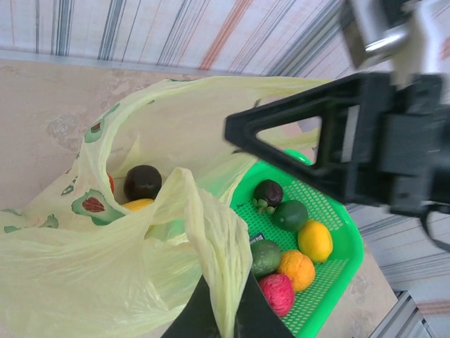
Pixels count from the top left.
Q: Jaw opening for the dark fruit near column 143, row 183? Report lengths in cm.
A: Approx. 5.7 cm
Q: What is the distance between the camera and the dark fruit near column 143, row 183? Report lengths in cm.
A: Approx. 41.7 cm
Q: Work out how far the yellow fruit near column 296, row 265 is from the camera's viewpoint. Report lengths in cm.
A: Approx. 47.9 cm
